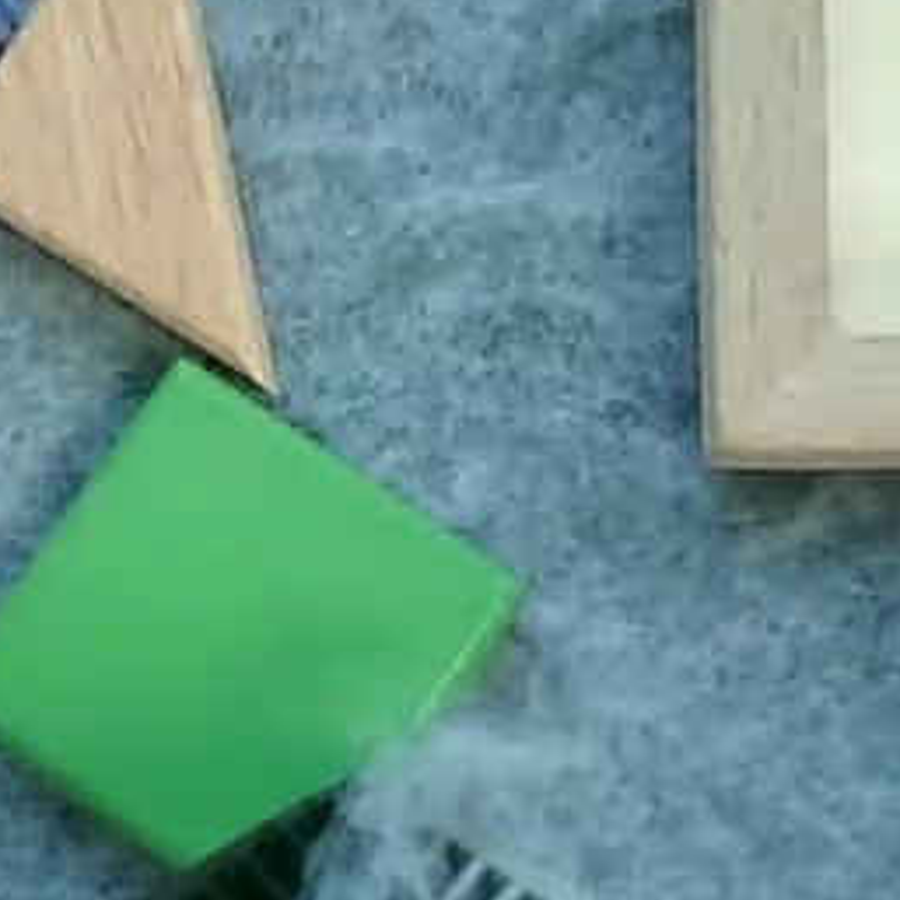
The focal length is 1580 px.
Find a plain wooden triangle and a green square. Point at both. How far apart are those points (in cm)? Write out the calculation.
Plain wooden triangle: pixel (127, 120), depth ≈ 13.4 cm
Green square: pixel (229, 604), depth ≈ 12.9 cm
Offset across the image ≈ 4.2 cm
Depth offset = 13.4 - 12.9 = 0.5 cm
Distance = √(offset across the image² + depth offset²) = √(4.2² + 0.5²) = 4.2 cm
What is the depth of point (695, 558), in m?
0.137
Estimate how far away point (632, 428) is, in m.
0.138
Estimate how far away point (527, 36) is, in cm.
14.2
